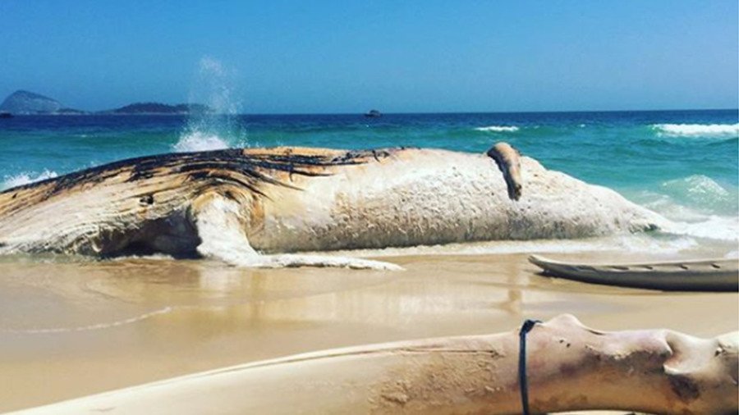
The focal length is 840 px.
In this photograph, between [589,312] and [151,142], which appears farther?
[151,142]

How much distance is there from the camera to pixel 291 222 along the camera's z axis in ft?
24.3

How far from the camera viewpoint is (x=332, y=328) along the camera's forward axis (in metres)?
4.25

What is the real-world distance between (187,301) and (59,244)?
7.85 ft

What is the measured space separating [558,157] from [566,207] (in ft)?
43.7

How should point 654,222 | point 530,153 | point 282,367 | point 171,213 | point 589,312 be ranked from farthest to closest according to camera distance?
point 530,153 > point 654,222 > point 171,213 > point 589,312 > point 282,367

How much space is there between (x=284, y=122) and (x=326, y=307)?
5896 cm

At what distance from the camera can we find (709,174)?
16172 millimetres

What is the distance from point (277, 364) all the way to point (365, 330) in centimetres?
171

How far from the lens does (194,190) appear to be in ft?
24.2

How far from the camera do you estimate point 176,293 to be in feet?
17.1

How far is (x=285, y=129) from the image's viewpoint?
4469 cm

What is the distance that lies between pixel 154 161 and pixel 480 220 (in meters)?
3.15

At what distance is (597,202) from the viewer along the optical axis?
8.67 meters

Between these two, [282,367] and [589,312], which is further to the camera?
[589,312]

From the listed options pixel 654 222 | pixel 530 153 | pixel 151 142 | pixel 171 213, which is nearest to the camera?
pixel 171 213

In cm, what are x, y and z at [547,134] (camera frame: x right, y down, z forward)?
(744, -308, 3522)

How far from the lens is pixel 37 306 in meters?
4.81

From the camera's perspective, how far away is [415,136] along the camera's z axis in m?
34.3

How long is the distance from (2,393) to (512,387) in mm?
1924

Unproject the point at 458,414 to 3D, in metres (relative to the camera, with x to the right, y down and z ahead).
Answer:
(0.26, 0.62, 2.50)

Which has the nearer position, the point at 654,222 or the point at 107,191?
the point at 107,191

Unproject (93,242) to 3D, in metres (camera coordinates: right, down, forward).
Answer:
(-2.28, 0.29, 6.93)
